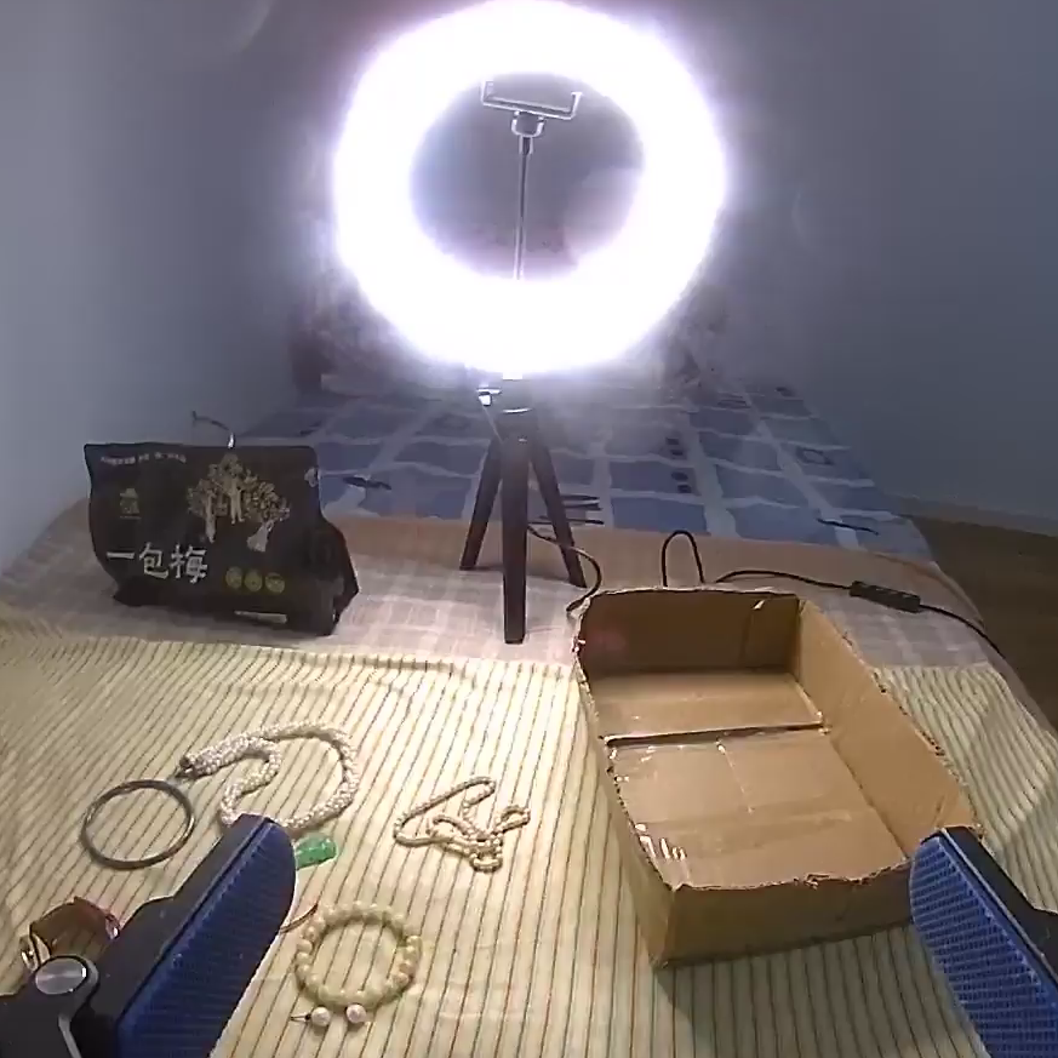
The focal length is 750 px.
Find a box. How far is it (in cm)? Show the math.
Pixel: (775, 791)
Endpoints: (612, 793), (909, 720)
Size in pixels = √((909 − 612)² + (793 − 720)²) = 306 px
True size ≈ 17.8 cm
Depth = focal length × true size ÷ size in pixels = 750 × 17.8 ÷ 306 = 43.6 cm
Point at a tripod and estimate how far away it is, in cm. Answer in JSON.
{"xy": [519, 453], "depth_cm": 56.5}
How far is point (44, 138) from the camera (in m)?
0.499
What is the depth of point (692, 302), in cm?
122.0
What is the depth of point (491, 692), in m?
0.498
